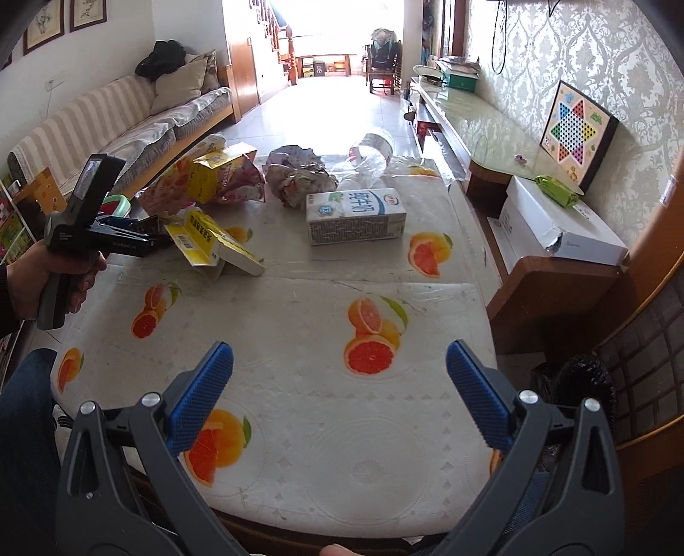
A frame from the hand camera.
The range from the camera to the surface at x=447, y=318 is 23 cm.
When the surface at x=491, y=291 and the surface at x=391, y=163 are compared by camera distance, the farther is the surface at x=491, y=291.
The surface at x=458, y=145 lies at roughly 67 cm from the camera.
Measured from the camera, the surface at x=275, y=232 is 32 cm away.
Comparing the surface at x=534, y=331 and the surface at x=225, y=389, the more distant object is the surface at x=534, y=331.
